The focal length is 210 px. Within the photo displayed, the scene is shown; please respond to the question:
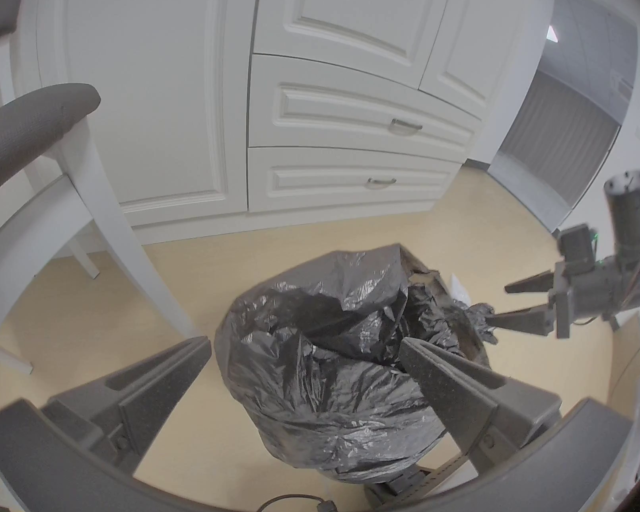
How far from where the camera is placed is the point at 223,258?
0.508 meters

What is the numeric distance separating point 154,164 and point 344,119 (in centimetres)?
42.2

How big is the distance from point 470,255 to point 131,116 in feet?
3.669

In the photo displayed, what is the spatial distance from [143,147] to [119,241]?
0.979 ft

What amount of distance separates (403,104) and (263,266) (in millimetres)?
546

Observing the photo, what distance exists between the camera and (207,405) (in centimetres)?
29.9

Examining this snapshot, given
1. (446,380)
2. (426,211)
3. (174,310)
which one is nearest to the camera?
(446,380)

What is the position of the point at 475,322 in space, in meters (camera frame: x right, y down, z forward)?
(0.398, 0.173, 0.448)

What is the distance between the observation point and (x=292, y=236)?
610 millimetres

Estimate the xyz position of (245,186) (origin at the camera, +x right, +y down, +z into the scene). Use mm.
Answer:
(-176, -164, 454)

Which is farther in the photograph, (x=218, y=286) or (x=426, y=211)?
(x=426, y=211)

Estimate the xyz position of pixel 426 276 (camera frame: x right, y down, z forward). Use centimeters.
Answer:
(15.2, 3.0, 27.9)

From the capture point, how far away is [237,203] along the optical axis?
0.480 metres

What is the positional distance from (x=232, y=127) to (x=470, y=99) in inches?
27.32

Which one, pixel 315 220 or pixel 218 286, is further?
pixel 315 220

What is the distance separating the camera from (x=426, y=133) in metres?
0.511

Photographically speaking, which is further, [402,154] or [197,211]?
[402,154]

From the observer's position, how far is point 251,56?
242 mm

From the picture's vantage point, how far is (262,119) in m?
0.344

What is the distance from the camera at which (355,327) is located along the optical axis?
25.0 centimetres

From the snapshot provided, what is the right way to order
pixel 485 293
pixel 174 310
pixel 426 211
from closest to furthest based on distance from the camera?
pixel 174 310, pixel 485 293, pixel 426 211

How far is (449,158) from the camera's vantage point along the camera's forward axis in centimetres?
62.8

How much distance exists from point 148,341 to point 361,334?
0.425m
